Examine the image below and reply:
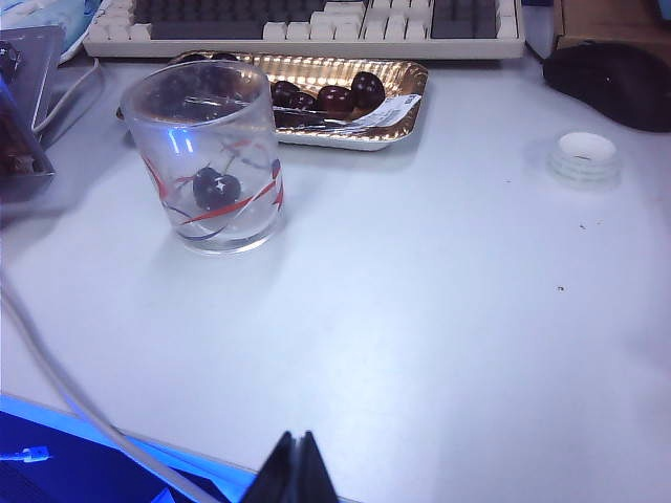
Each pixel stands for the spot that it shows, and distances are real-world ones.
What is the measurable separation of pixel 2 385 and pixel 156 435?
0.09 m

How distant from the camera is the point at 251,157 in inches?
10.18

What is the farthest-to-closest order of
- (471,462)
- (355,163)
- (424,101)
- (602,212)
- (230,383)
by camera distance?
(424,101), (355,163), (602,212), (230,383), (471,462)

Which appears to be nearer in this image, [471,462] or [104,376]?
[471,462]

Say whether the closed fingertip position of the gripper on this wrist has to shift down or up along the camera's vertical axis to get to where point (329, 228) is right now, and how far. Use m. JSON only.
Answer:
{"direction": "up", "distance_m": 0.051}

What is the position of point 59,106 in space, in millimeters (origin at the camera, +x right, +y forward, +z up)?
(-238, 404, 121)

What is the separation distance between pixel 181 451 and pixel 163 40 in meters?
0.42

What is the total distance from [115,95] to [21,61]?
0.259ft

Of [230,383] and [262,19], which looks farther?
[262,19]

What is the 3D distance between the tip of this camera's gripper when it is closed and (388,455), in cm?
11.9

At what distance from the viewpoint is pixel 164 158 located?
24.8cm

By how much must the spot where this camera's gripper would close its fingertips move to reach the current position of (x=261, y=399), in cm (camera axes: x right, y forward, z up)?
(-2.8, 12.5, -3.2)

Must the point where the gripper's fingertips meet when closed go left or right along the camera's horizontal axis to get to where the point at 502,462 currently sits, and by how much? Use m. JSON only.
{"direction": "right", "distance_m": 0.075}

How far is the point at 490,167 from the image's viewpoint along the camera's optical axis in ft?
1.13

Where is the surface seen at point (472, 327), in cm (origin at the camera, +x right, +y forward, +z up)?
(6.7, 24.5, -4.0)

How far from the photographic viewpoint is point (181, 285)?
276 millimetres

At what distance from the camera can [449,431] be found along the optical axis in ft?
0.68

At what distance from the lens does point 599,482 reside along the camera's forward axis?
18.8 centimetres

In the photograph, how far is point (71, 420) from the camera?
21.7 centimetres

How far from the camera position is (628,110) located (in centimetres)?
36.7

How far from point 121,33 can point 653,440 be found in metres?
0.55

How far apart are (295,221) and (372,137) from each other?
85mm

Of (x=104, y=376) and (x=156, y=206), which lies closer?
(x=104, y=376)

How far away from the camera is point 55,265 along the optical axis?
0.961 feet

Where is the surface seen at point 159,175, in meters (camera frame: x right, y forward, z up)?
(-0.098, 0.259, 0.040)

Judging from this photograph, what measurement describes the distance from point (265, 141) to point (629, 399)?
0.712 ft

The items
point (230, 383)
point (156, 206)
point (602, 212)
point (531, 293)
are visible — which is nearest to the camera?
point (230, 383)
